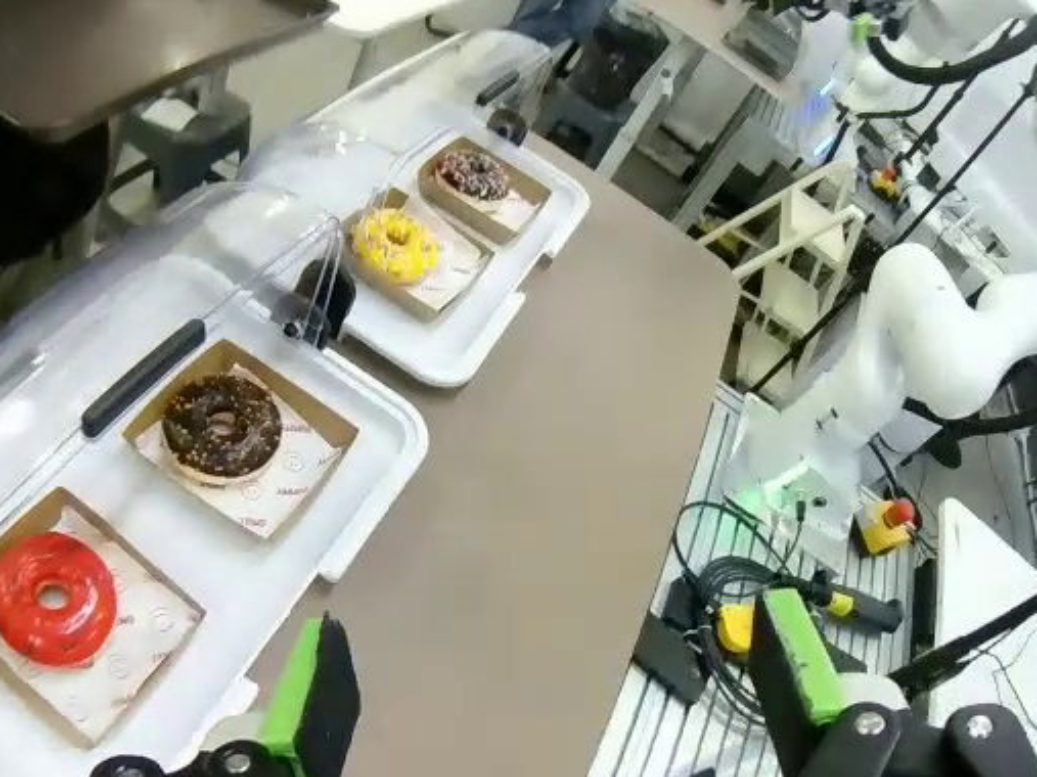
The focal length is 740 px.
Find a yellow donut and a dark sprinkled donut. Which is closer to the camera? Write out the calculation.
Yellow donut: at (395, 246), depth ~ 75.0 cm
Dark sprinkled donut: at (471, 174), depth ~ 86.2 cm
Compare the depths: 75.0 < 86.2
Answer: yellow donut
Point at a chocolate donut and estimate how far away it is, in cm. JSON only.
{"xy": [223, 426], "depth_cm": 55.1}
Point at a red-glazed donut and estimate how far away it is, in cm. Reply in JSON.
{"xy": [50, 600], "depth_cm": 42.9}
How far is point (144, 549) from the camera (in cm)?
49.1
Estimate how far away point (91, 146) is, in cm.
78.2
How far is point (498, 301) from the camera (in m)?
0.79
